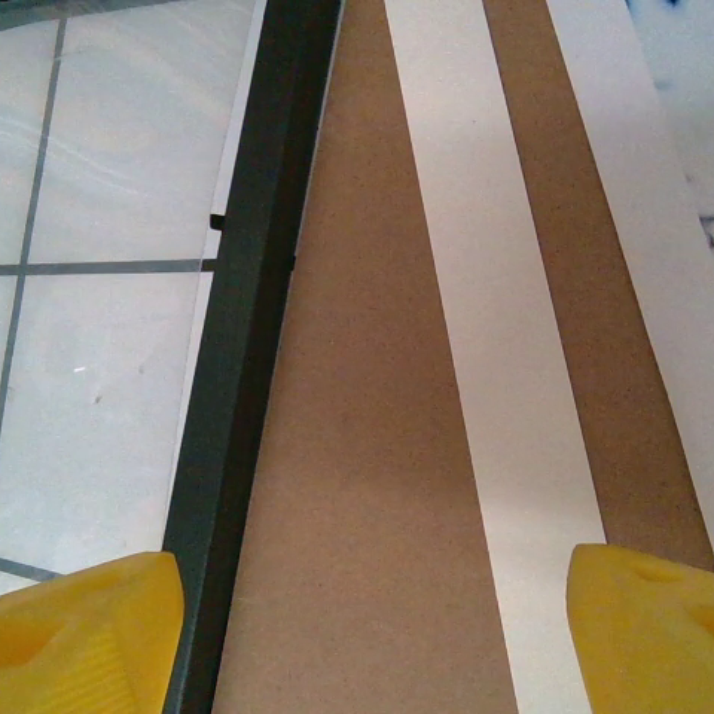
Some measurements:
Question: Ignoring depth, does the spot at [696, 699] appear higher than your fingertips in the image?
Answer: No.

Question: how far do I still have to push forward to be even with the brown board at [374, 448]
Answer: About 5.4 centimetres along the axis.

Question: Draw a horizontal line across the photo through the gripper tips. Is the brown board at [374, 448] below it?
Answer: No.

